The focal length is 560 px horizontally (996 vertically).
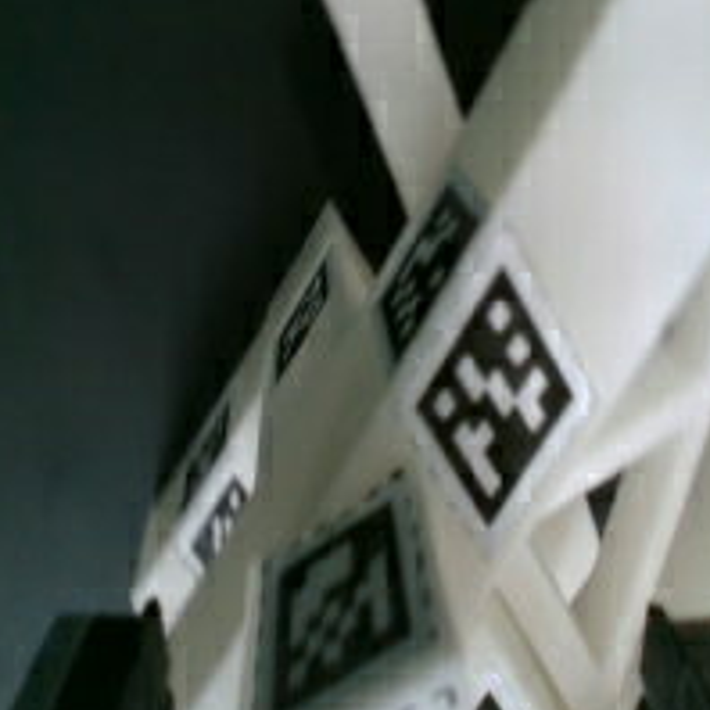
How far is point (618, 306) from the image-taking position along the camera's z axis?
98mm

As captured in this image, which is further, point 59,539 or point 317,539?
point 59,539

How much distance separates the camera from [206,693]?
10.6 centimetres

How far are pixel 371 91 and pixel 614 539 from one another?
89mm

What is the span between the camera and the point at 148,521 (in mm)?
203

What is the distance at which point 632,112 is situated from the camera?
9.2 cm

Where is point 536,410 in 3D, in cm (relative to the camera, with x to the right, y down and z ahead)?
(3.2, 0.6, 10.0)

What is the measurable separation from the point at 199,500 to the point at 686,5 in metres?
0.15

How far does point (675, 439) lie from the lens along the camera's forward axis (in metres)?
0.12

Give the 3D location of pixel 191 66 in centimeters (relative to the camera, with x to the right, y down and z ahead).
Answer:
(-5.1, -5.0, 17.7)

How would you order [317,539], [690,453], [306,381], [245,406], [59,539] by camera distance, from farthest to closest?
1. [59,539]
2. [245,406]
3. [306,381]
4. [690,453]
5. [317,539]

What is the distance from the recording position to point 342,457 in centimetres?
10.2

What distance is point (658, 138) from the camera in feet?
0.31

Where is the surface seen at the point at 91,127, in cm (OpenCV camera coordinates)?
(-8.2, -4.0, 17.8)

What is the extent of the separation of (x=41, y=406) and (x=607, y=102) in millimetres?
182

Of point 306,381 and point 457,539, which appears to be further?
point 306,381

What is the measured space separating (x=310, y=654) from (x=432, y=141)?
0.332 ft

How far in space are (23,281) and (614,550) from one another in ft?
0.59

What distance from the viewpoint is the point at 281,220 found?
189 millimetres

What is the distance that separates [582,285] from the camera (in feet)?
0.32

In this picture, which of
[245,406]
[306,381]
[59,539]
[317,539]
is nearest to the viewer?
[317,539]

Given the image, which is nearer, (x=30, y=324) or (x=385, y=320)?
(x=385, y=320)
